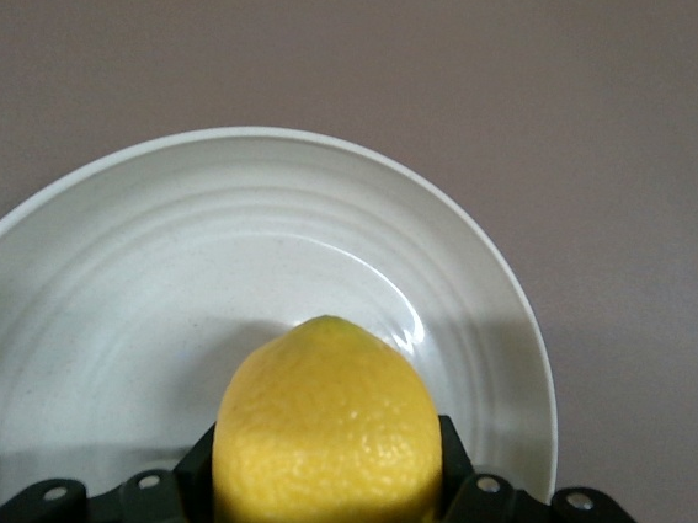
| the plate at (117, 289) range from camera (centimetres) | 14 |
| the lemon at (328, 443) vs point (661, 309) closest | lemon at (328, 443) |
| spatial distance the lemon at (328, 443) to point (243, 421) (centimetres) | 2 |
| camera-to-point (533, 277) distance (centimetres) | 20 |
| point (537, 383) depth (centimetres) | 17 |
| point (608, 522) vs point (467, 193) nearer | point (608, 522) |
